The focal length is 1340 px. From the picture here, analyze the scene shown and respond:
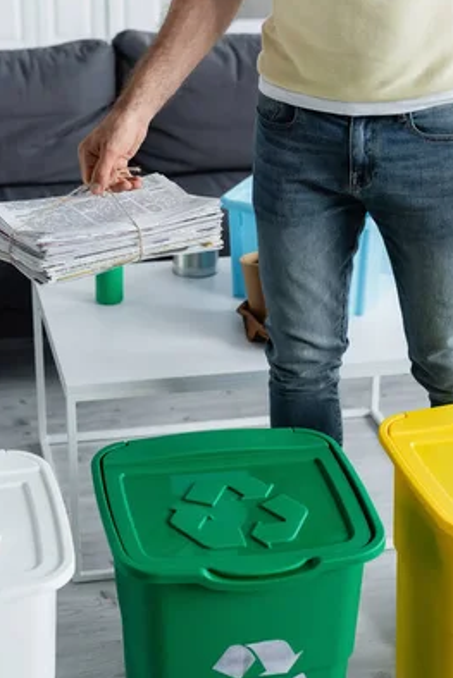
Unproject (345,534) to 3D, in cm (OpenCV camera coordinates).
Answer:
(14, 24, 161)

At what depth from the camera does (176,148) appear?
10.5 ft

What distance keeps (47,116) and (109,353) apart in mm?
1033

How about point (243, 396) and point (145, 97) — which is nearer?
point (145, 97)

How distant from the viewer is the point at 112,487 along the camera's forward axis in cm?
166

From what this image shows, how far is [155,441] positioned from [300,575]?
315 millimetres

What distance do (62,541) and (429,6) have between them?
2.75 feet

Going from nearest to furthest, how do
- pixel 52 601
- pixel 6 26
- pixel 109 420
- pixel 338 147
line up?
pixel 52 601
pixel 338 147
pixel 109 420
pixel 6 26

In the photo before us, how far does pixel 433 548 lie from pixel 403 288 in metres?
0.42

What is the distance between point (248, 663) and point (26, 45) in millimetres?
4011

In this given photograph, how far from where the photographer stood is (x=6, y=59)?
3.18m

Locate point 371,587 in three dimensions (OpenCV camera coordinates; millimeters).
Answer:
(251, 432, 2314)

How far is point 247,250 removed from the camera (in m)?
2.50

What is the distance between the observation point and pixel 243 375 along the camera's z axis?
230cm

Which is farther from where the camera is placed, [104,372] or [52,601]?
[104,372]

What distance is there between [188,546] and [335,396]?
1.97 ft

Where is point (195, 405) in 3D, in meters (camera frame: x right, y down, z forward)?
(-0.07, 0.15, 2.95)

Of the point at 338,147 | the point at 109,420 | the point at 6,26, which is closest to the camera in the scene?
the point at 338,147

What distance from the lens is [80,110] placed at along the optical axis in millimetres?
3186

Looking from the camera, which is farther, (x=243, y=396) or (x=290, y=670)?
(x=243, y=396)

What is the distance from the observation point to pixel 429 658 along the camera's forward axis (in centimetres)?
180

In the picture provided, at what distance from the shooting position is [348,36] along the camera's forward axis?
178cm

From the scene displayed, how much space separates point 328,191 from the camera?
1.90 m
